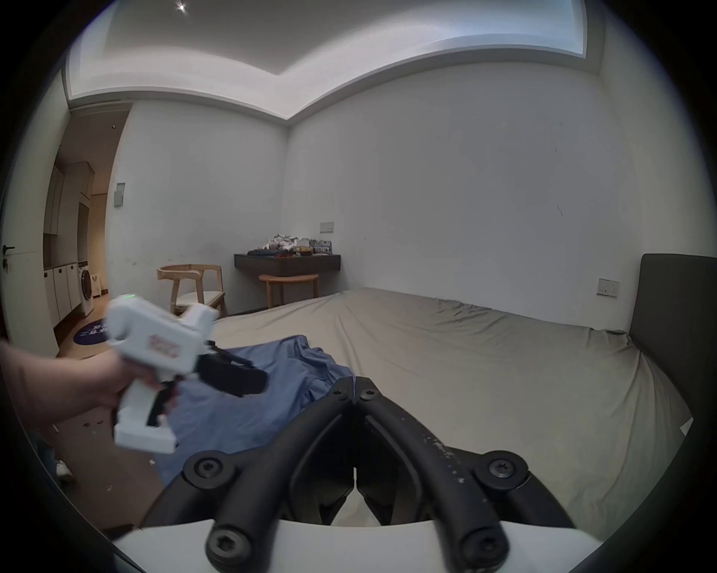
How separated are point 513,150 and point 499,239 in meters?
0.586

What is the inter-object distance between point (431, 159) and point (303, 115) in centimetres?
167.0

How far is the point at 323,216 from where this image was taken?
6.200 feet

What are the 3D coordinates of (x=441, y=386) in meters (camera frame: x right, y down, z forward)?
(0.214, 0.256, 0.480)

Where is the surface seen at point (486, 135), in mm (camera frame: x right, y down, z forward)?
(813, -968, 958)

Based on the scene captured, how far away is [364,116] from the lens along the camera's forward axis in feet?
4.774

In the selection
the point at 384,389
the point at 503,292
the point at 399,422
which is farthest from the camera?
the point at 503,292

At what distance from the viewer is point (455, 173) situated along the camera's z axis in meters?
1.149

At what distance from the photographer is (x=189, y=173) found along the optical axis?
139.8cm

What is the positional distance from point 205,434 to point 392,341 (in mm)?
638

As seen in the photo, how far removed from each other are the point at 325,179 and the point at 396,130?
0.803 metres

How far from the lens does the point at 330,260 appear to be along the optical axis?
1.754 meters

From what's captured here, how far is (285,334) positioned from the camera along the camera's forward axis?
77.7cm

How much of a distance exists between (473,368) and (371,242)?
4.093 ft

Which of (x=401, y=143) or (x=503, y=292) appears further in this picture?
(x=401, y=143)

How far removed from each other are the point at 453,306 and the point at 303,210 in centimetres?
169.4

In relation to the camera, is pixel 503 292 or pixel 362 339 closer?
pixel 362 339

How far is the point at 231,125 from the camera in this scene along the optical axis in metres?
1.573

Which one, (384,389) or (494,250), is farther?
(494,250)

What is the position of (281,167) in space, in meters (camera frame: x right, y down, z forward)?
(-0.914, -1.425, 2.158)

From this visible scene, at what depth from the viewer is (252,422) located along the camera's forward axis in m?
0.332

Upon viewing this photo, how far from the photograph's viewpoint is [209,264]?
1746mm

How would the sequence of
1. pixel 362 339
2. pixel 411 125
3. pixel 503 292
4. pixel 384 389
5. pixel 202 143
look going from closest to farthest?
pixel 384 389, pixel 362 339, pixel 503 292, pixel 411 125, pixel 202 143
